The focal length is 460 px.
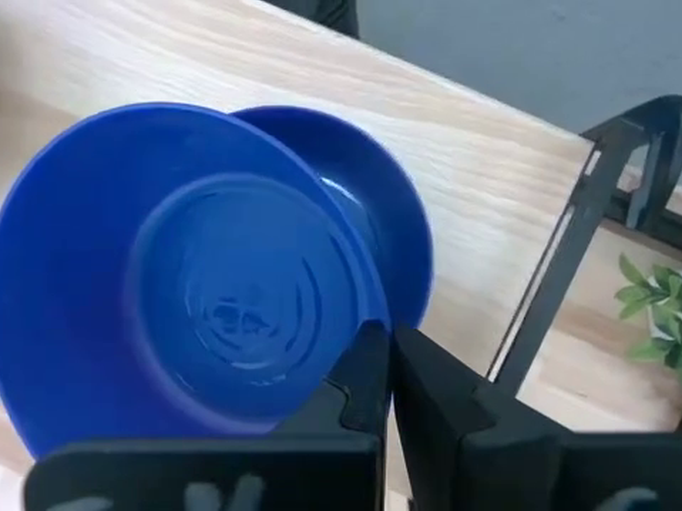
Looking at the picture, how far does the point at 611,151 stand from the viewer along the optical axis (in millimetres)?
195

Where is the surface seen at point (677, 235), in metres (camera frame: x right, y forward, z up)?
(0.253, 0.344, 0.015)

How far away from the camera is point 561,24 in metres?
1.135

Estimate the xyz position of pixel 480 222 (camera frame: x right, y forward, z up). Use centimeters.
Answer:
(6.9, 22.8, 1.6)

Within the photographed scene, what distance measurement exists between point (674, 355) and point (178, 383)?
0.286 m

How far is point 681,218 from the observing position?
1.126 ft

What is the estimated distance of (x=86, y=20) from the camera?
0.234 meters

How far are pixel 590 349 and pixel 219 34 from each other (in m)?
0.341

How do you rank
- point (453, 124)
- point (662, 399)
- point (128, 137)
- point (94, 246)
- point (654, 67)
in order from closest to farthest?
point (128, 137) < point (94, 246) < point (453, 124) < point (662, 399) < point (654, 67)

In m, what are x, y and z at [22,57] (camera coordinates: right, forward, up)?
(-0.164, 0.236, 0.102)

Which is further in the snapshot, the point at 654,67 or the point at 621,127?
the point at 654,67

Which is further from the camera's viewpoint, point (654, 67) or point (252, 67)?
point (654, 67)

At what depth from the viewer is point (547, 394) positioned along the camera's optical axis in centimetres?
36.4

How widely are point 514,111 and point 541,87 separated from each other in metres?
1.063

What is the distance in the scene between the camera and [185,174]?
140 mm

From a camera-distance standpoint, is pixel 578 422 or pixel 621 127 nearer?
pixel 621 127

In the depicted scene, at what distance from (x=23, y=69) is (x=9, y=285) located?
0.525 ft

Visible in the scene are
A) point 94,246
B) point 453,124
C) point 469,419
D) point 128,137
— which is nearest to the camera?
point 469,419

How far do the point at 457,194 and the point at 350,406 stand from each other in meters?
0.179

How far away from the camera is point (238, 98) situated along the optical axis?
0.229 m

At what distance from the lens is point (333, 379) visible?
7.5cm

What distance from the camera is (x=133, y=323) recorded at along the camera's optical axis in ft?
0.519

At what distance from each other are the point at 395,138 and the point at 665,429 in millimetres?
325
